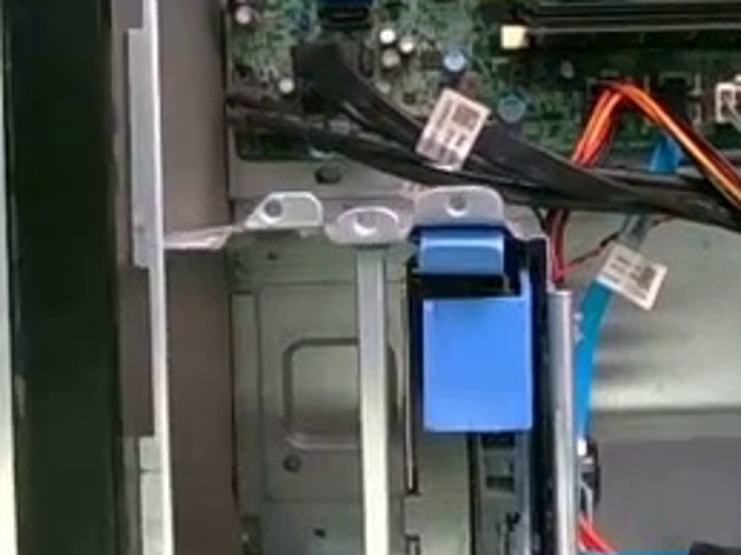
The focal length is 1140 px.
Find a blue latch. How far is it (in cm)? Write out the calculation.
Location: (479, 361)
Edge pixels: (473, 226), (480, 432)
Span in pixels = sqrt((480 - 473)^2 + (432 - 226)^2) = 206 px
Real span ≈ 4.0 cm
Distance = focal length * real span / span in pixels = 1140 * 4.0 / 206 = 22.1 cm
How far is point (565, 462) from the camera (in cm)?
23.2
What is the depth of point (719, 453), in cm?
37.8
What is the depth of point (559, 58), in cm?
35.8
